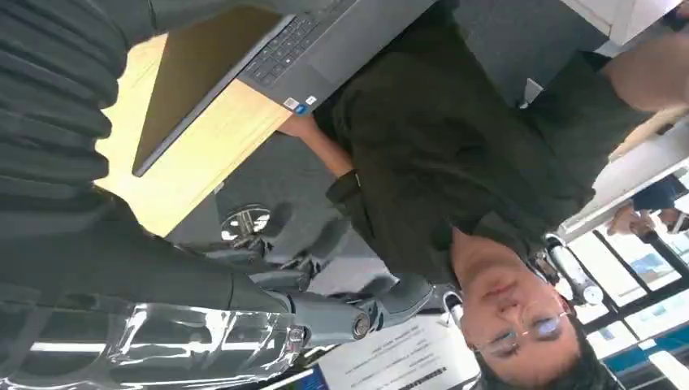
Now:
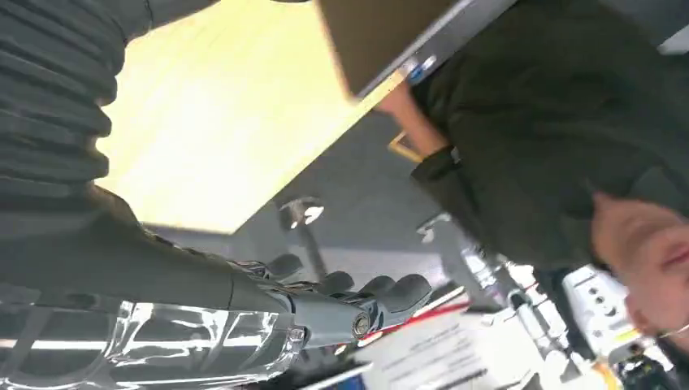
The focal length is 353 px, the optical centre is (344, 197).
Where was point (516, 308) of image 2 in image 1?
[450, 309]
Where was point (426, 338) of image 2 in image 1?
[388, 340]
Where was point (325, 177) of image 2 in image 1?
[272, 187]
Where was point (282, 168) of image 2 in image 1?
[186, 192]
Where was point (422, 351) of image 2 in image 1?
[384, 353]
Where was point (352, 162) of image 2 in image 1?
[298, 172]
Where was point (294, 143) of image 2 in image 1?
[194, 170]
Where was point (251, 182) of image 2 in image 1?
[157, 205]
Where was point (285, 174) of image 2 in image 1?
[191, 197]
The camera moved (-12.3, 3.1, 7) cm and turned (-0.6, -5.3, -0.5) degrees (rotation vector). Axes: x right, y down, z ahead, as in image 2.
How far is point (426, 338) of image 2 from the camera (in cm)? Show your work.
Match in image 1: (388, 340)
Lens distortion: small
With the camera's turn undone = (388, 340) rotated by (0.6, 5.3, 0.5) degrees = (420, 338)
Parallax in x = 420 - 426 = -6 px, too small to triangulate
Depth ~ 709.2 cm
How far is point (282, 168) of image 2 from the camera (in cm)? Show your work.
Match in image 1: (186, 192)
Lens distortion: small
With the camera's turn undone = (186, 192) rotated by (0.6, 5.3, 0.5) degrees = (224, 187)
Parallax in x = 224 - 282 = -58 px
Pixels from centre = 224 - 344 = -120 px
Depth = (focal length * move right - pixels from centre * move ahead) / parallax = (353 * (-12.3) - (-120) * 7) / (-58) = (-4341.9 - (-840)) / (-58) = -3501.9 / (-58) = 60.4 cm
